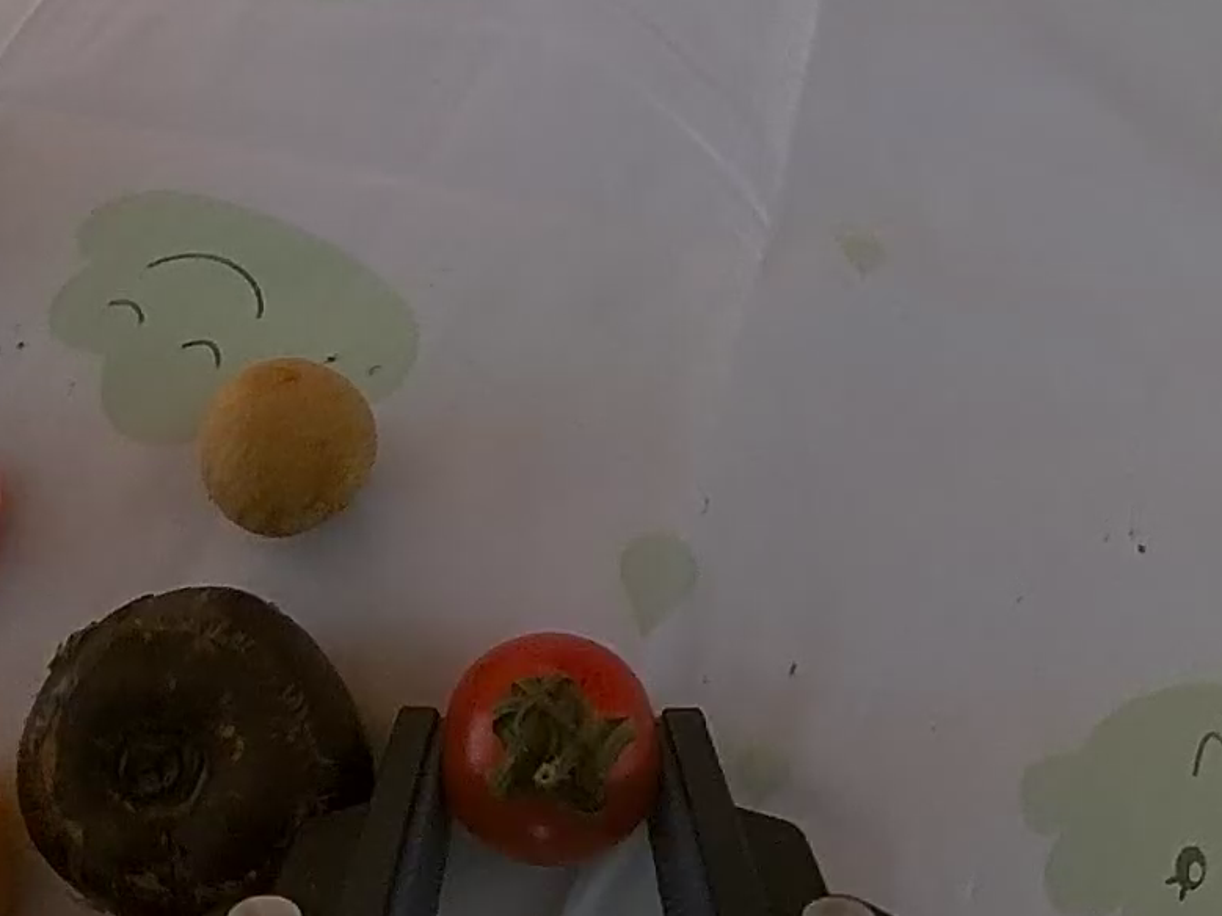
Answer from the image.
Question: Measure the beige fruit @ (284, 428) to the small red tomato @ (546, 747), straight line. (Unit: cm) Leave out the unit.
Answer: 5.3

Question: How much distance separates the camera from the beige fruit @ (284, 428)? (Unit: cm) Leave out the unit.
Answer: 12.1

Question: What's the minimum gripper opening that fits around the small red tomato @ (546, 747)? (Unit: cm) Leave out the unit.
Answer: 2.4

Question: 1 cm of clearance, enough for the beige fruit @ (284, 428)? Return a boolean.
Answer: false

